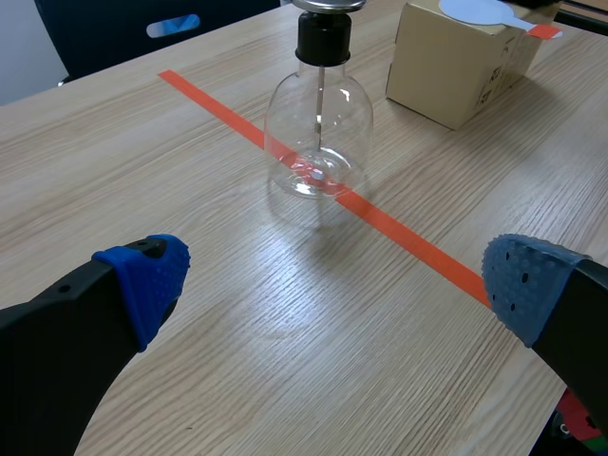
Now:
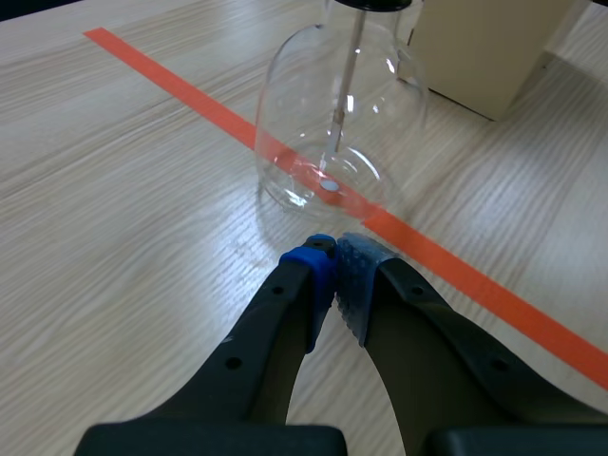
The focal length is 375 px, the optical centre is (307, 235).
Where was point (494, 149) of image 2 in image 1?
[448, 151]
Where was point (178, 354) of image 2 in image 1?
[209, 271]
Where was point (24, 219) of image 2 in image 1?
[122, 195]
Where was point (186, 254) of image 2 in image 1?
[218, 216]
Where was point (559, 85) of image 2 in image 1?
[518, 101]
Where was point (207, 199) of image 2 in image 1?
[234, 183]
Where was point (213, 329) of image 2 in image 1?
[231, 258]
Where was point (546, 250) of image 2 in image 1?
[470, 220]
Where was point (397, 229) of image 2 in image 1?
[360, 204]
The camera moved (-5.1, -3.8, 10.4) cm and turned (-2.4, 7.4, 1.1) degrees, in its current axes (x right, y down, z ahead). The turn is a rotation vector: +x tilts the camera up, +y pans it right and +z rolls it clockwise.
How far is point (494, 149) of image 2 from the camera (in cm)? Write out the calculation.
Match in image 1: (448, 151)
Lens distortion: small
Corrected for the turn = (448, 151) rotated by (2.4, -7.4, -1.1) degrees = (394, 136)
Parallax in x = 394 − 494 = -100 px
Pixels from centre = 394 − 307 = 87 px
Depth = (focal length × move right − pixels from centre × move ahead) ÷ parallax = (375 × (-5.1) − 87 × 10.4) ÷ (-100) = (-1912.5 − 904.8) ÷ (-100) = -2817.3 ÷ (-100) = 28.2 cm
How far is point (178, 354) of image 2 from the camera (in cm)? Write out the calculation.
Match in image 1: (209, 271)
Lens distortion: small
Corrected for the turn = (209, 271) rotated by (2.4, -7.4, -1.1) degrees = (156, 259)
Parallax in y = 259 − 354 = -95 px
Pixels from centre = 259 − 235 = 24 px
Depth = (focal length × move down − pixels from centre × move ahead) ÷ parallax = (375 × (-3.8) − 24 × 10.4) ÷ (-95) = (-1425 − 249.6) ÷ (-95) = -1674.6 ÷ (-95) = 17.6 cm
